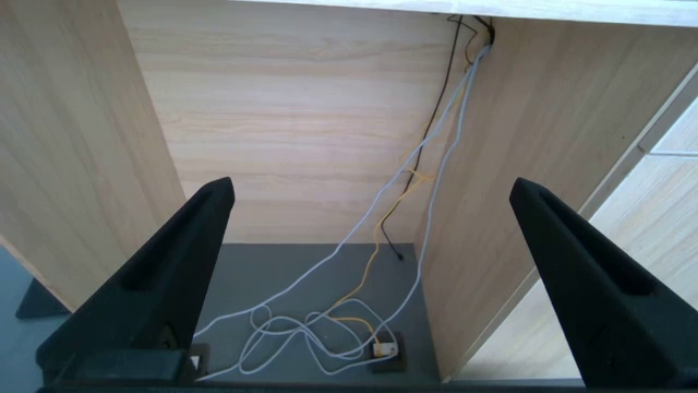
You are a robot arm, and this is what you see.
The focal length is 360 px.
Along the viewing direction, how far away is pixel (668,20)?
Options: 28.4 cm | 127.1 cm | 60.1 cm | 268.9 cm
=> 28.4 cm
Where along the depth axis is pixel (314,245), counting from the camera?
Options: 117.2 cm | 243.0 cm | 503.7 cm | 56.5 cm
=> 117.2 cm
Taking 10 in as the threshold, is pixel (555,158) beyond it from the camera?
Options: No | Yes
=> Yes
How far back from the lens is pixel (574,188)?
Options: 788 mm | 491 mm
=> 491 mm
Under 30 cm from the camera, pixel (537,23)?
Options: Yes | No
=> No
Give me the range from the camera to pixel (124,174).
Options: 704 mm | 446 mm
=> 704 mm
